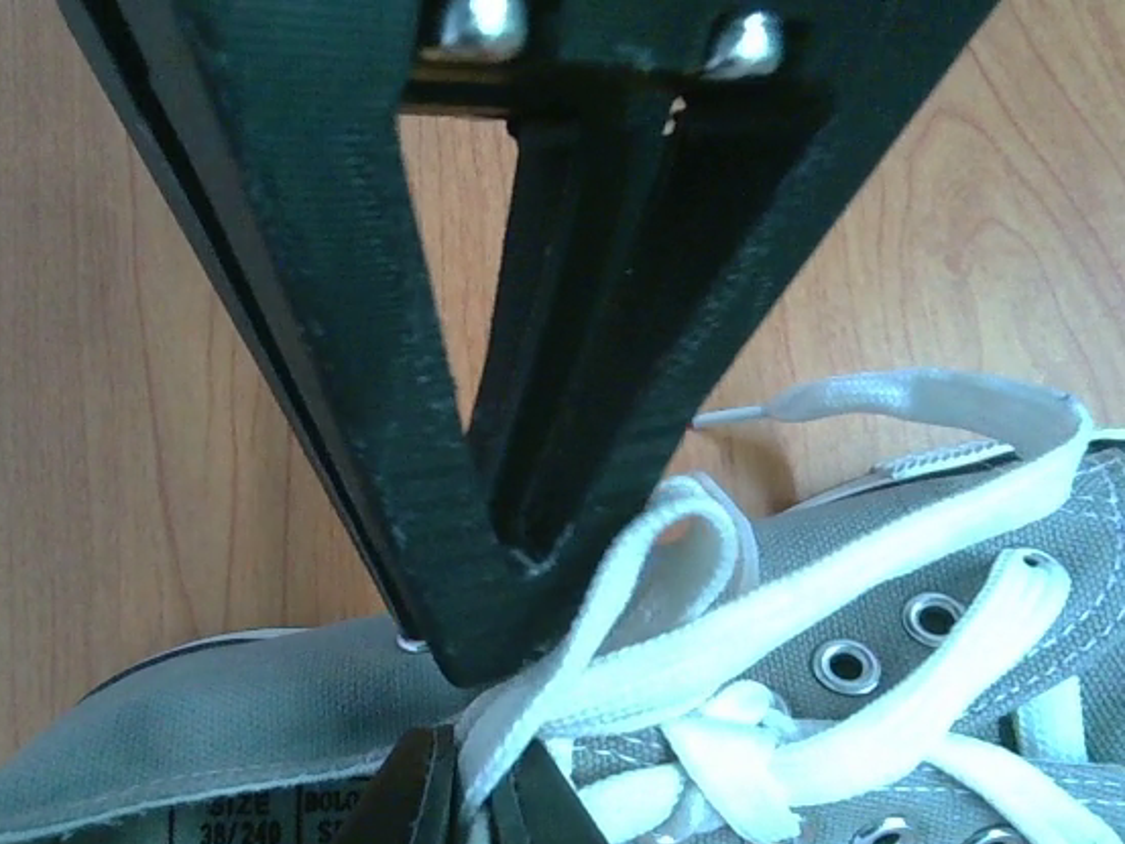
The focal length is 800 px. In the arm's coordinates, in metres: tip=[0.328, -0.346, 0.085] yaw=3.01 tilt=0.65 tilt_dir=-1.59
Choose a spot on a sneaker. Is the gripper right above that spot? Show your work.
Sneaker: pixel (833, 824)
Spot straight below the gripper: (472, 779)
Gap right in the picture ≈ 0.049 m
Gap up in the picture ≈ -0.009 m
Picture right, in the arm's axes = (cos(yaw), sin(yaw)) = (cos(3.01), sin(3.01)) = (-0.991, 0.131)
Picture up, in the arm's axes = (-sin(yaw), cos(yaw)) = (-0.131, -0.991)
Move = gap right × picture right + gap up × picture up = 0.049 × (-0.991, 0.131) + (-0.009) × (-0.131, -0.991) = (-0.047, 0.015) m
New position = tip + move = (0.328, -0.346) + (-0.047, 0.015) = (0.281, -0.331) m
Length of the move = √((-0.047)² + 0.015²) = 0.049 m
Lined up (within 0.02 m)? 0.049 ≥ 0.02, so no
